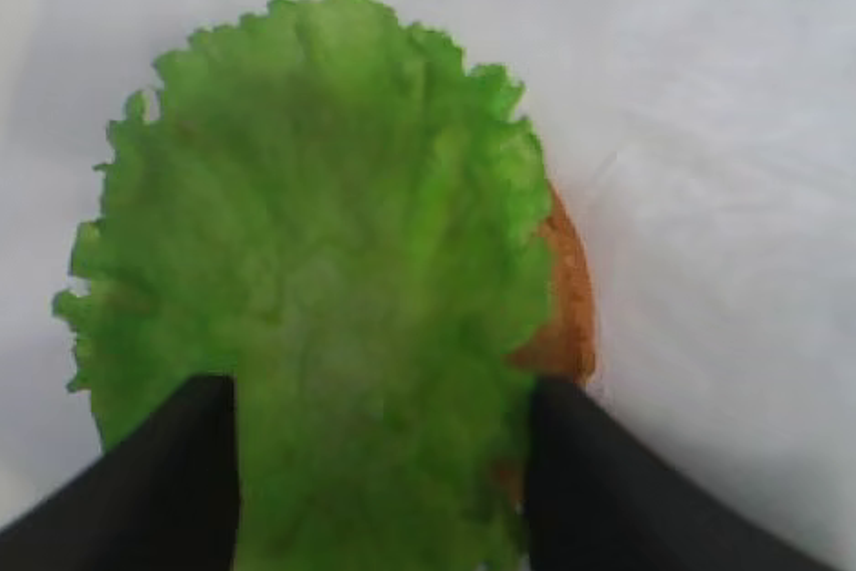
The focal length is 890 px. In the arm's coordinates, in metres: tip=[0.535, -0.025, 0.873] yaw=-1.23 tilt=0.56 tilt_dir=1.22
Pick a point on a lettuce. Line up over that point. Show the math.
Lettuce: at (318, 321)
Going straight down, the gripper lands at: (454, 387)
Error right in the image ≈ -0.025 m
Error up in the image ≈ 0.009 m
Image right, in the arm's axes = (cos(yaw), sin(yaw)) = (cos(-1.23), sin(-1.23)) = (0.334, -0.942)
Image up, in the arm's axes = (-sin(yaw), cos(yaw)) = (0.942, 0.334)
Move = error right × image right + error up × image up = -0.025 × (0.334, -0.942) + 0.009 × (0.942, 0.334) = (0.000, 0.027) m
New position = tip + move = (0.535, -0.025) + (0.000, 0.027) = (0.535, 0.002) m
Distance to move = √(0.000² + 0.027²) = 0.027 m
Lined up before moving (within 0.02 m)? 0.027 ≥ 0.02, so no
